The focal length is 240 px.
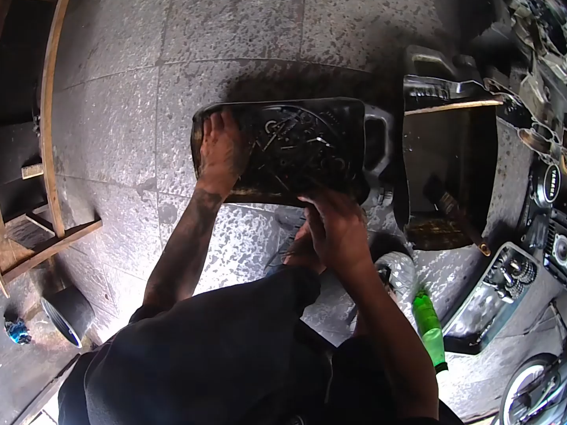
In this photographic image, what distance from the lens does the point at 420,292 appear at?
49.6 centimetres

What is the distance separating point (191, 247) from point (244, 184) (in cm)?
18.6

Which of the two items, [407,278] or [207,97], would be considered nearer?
[207,97]

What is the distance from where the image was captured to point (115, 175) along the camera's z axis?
515 mm

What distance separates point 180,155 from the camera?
476 millimetres

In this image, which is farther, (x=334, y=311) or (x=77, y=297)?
(x=77, y=297)

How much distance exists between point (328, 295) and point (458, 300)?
0.37 metres

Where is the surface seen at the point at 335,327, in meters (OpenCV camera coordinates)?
(0.141, 0.297, 0.572)

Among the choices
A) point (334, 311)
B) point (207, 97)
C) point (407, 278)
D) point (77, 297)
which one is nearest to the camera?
point (207, 97)

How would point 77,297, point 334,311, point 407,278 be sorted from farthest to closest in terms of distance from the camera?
point 77,297, point 334,311, point 407,278

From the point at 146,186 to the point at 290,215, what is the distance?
0.35 metres

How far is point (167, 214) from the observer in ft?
1.75

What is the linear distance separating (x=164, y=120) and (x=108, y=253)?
48.4 cm

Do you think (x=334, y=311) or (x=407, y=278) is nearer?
(x=407, y=278)

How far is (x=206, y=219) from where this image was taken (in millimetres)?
332

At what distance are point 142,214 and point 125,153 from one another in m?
0.16

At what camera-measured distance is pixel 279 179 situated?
428 mm

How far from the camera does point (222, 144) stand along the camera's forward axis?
338 millimetres

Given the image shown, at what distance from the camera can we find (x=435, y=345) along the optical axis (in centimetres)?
36.9

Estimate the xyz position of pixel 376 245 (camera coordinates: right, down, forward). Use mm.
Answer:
(194, 67, 473)

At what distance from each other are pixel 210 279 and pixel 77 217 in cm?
53.1

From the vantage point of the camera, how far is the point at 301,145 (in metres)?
0.42

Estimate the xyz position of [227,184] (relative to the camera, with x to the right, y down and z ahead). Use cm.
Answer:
(-7.9, -4.0, 33.8)
